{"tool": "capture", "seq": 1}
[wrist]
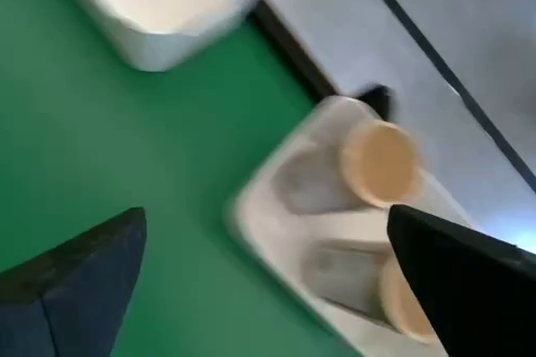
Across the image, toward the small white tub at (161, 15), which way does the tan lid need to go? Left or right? Left
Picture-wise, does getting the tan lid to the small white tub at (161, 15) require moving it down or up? Up
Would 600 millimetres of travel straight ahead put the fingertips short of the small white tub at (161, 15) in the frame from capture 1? Nope
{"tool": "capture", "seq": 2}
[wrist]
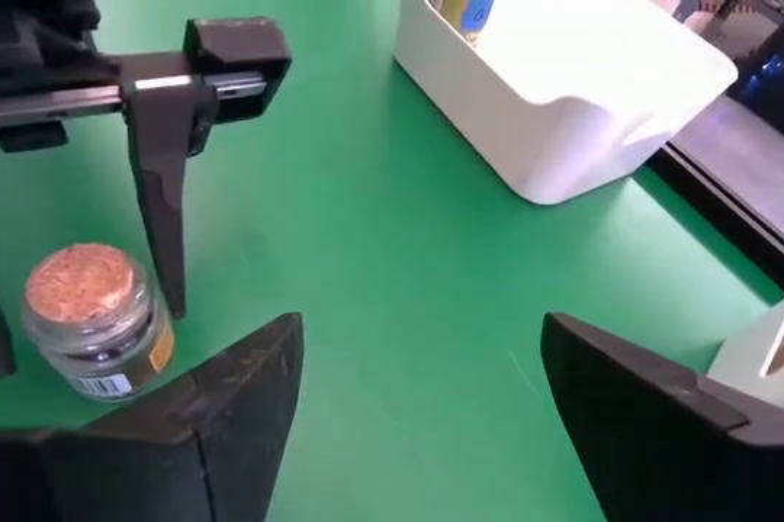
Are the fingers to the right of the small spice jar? Yep
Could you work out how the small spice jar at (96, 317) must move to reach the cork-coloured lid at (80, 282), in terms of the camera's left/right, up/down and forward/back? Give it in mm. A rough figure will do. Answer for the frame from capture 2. Left 7 millimetres, up 10 millimetres, forward 4 millimetres
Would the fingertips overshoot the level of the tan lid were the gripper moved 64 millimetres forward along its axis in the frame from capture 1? Nope
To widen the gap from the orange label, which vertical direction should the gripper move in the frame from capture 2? Up
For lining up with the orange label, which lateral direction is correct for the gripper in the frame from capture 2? Left
